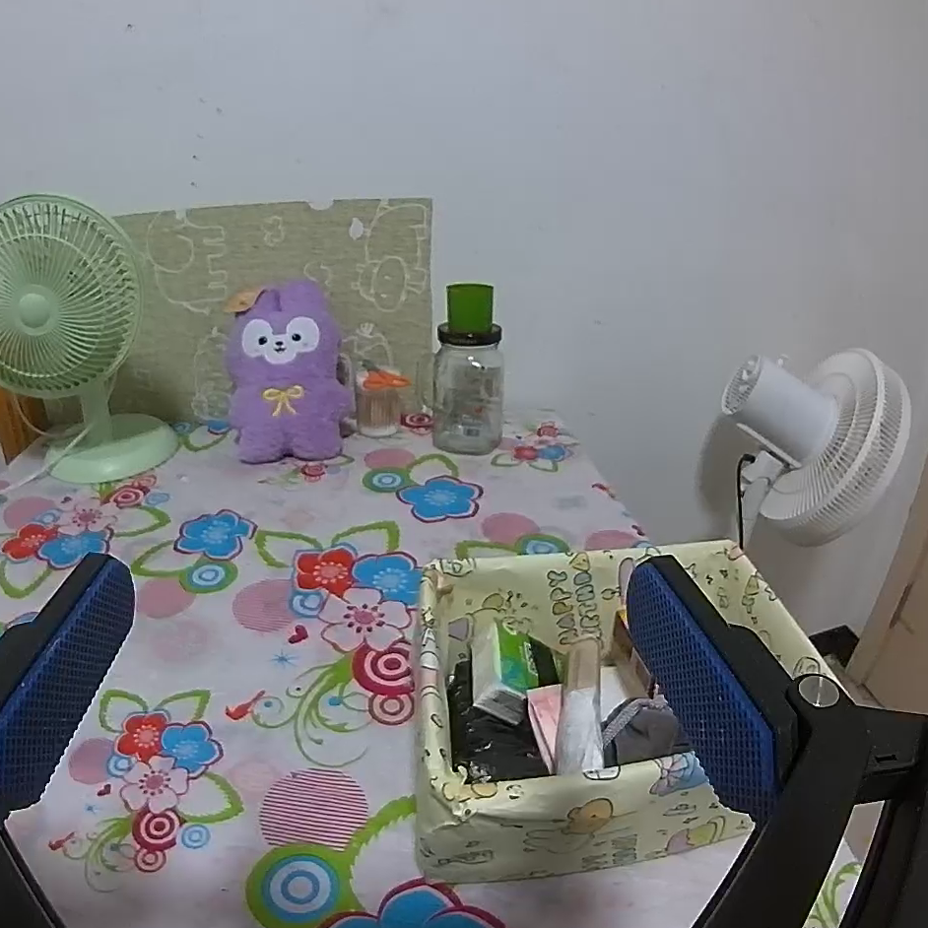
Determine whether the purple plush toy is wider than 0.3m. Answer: No
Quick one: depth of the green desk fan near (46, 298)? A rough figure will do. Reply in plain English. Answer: Relative to the camera, the green desk fan near (46, 298) sits at a depth of 0.53m.
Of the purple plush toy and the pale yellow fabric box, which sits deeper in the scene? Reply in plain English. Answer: Given the purple plush toy and the pale yellow fabric box, the farther one from the lens is the purple plush toy.
